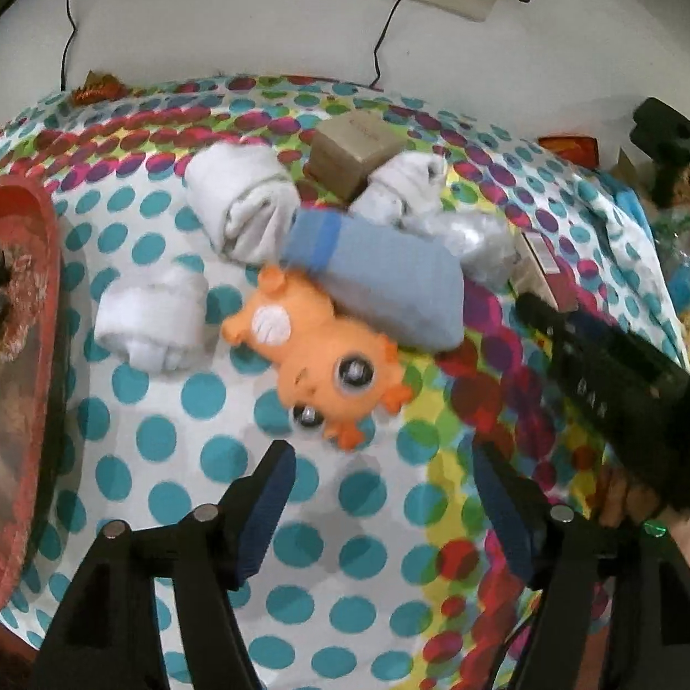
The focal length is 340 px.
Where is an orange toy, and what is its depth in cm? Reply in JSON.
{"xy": [323, 354], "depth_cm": 13.2}
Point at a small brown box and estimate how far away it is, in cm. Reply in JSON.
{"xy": [351, 150], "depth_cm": 17.8}
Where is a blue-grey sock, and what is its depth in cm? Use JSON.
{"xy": [389, 271], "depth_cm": 14.2}
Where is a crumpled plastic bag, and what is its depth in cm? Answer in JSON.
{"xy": [478, 238], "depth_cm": 18.5}
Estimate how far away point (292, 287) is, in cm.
13.6
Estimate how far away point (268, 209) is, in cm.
14.9
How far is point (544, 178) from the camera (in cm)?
29.9
